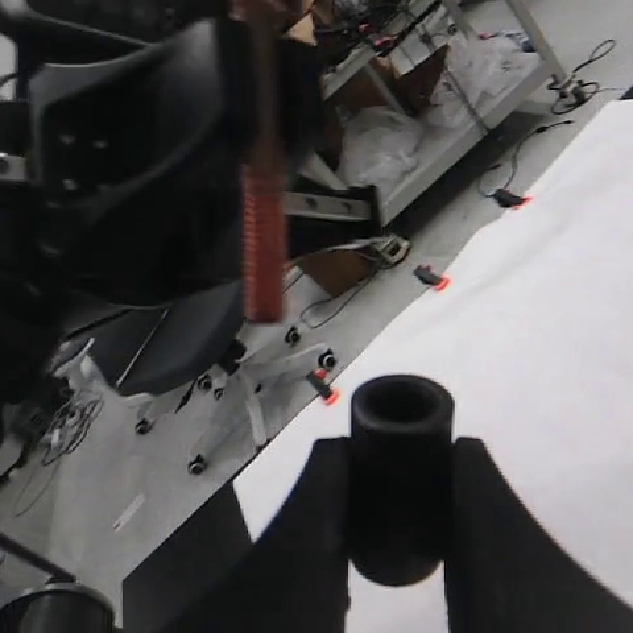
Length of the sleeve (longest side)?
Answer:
I'd put the sleeve at 35 millimetres.
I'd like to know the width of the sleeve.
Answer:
Roughly 17 millimetres.
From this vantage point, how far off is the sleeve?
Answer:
The depth is 104 millimetres.
